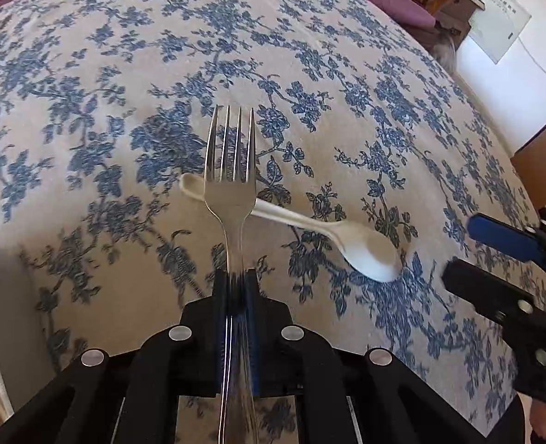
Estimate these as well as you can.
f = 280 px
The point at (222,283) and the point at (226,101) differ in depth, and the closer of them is the point at (222,283).
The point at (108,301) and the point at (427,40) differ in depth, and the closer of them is the point at (108,301).
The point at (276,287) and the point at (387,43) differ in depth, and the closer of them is the point at (276,287).
